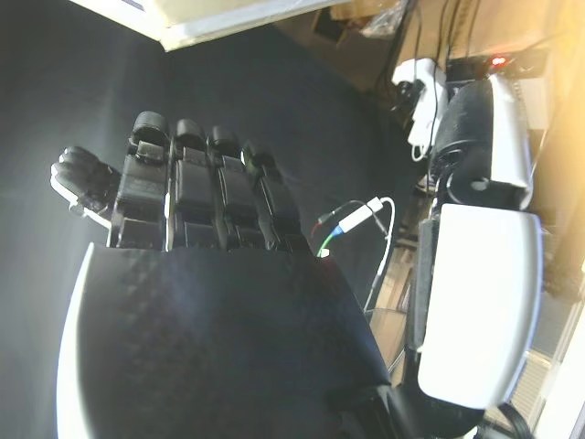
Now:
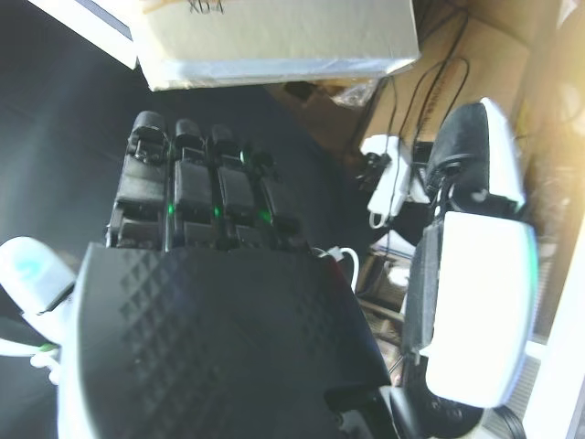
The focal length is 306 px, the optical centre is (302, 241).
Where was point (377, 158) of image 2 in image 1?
[410, 86]
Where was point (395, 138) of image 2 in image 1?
[426, 60]
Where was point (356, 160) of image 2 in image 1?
[389, 91]
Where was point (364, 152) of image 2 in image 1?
[395, 82]
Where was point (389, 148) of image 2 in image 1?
[420, 73]
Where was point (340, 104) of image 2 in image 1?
[370, 36]
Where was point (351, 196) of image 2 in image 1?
[390, 131]
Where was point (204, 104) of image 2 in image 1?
[234, 63]
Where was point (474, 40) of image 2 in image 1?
out of view
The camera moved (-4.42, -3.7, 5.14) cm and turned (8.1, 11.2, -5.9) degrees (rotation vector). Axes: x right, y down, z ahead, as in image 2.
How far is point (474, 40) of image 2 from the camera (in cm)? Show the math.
Same point in image 1: out of view, so can't triangulate
Estimated depth ≈ 61.1 cm
